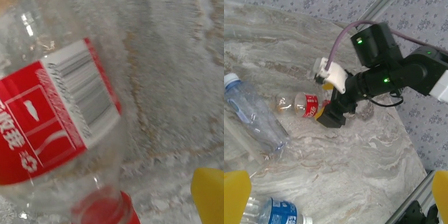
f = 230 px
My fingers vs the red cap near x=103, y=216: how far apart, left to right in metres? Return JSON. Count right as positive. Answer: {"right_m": 0.008}
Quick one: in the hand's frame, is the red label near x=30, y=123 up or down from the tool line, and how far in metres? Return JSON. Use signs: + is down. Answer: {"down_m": -0.037}
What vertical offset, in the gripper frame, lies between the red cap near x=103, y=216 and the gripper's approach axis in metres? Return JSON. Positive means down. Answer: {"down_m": 0.018}
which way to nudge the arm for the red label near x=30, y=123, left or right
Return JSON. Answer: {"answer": "left"}
